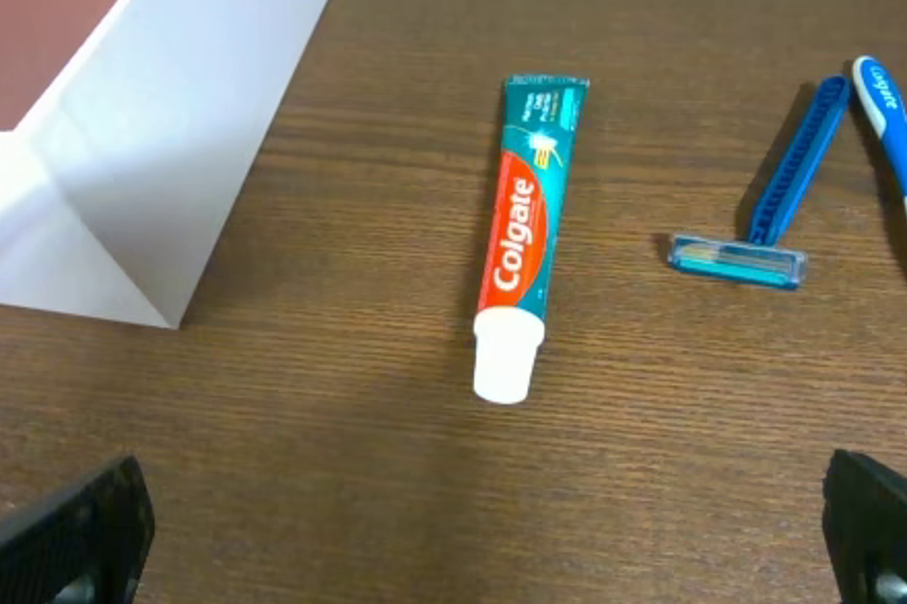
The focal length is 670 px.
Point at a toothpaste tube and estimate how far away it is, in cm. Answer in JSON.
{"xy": [543, 97], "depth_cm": 25.9}
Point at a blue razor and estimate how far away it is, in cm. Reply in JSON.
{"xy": [749, 260], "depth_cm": 22.0}
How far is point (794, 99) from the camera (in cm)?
27.4
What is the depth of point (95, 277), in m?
0.197
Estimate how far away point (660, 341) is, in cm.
21.4
